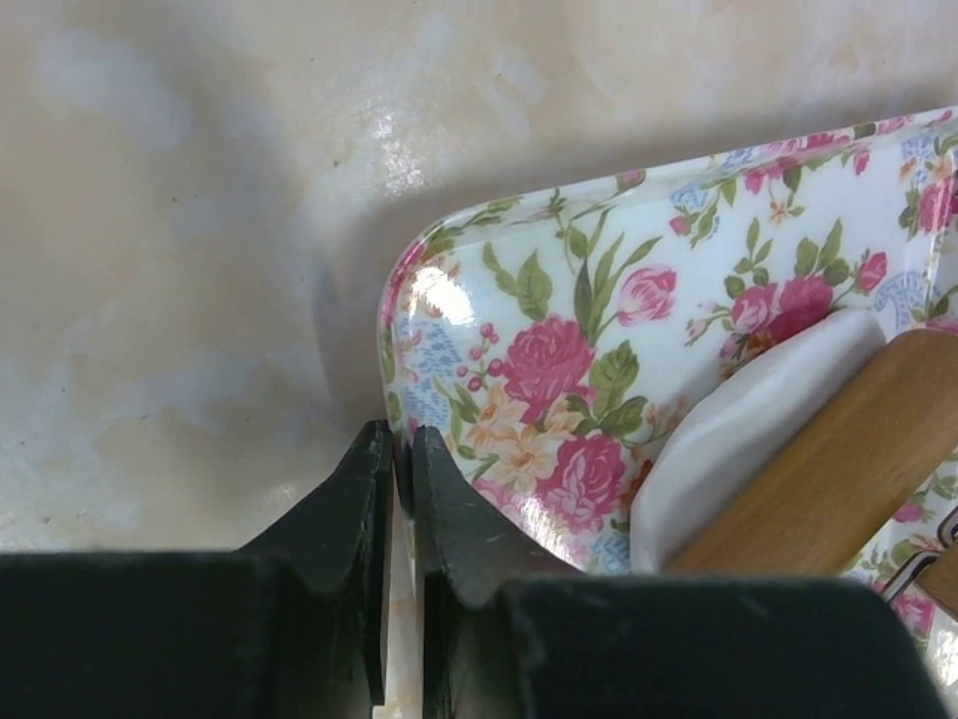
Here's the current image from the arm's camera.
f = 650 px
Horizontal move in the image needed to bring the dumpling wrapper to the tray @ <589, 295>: left.
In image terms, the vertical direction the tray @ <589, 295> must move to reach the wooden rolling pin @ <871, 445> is down.
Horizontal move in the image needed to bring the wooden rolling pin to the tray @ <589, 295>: left.
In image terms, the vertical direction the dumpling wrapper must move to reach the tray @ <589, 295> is up.
